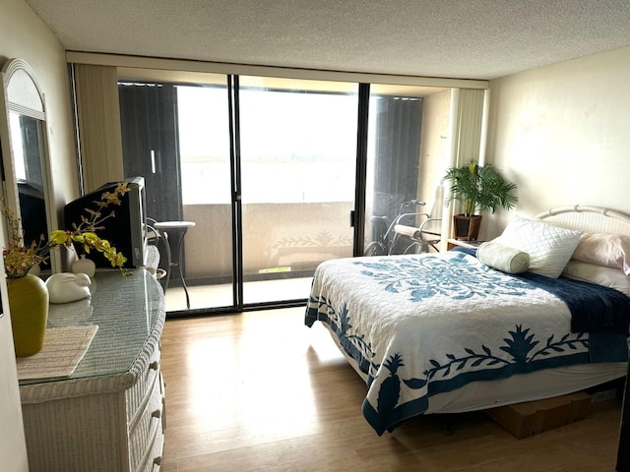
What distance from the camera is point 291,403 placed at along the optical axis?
2666 millimetres

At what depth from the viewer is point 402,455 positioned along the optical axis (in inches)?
87.0

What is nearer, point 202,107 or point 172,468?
point 172,468

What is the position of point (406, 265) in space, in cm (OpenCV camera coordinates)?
(74, 24, 339)

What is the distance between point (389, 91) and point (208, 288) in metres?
2.75

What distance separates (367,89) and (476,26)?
68.5 inches

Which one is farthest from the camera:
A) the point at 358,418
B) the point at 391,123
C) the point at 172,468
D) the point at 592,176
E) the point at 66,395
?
the point at 391,123

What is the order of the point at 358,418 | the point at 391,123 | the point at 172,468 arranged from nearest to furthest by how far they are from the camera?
the point at 172,468, the point at 358,418, the point at 391,123

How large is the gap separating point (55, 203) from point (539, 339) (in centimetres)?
295

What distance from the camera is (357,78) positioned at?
13.1 feet

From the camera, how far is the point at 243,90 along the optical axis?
3918 millimetres

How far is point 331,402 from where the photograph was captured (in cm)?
269

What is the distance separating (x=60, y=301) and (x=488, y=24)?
9.15ft

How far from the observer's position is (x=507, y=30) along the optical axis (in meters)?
2.67

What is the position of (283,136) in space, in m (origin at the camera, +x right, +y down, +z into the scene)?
(-0.31, -1.00, 4.15)

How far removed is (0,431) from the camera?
89 cm

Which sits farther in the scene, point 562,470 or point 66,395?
point 562,470

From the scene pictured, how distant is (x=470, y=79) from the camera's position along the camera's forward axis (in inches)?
171

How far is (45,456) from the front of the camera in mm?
1282

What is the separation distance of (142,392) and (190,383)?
139 cm

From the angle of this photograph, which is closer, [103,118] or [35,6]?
[35,6]

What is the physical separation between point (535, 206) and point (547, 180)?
0.28 meters

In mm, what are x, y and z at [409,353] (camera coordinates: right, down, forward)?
(492, 616, 2176)
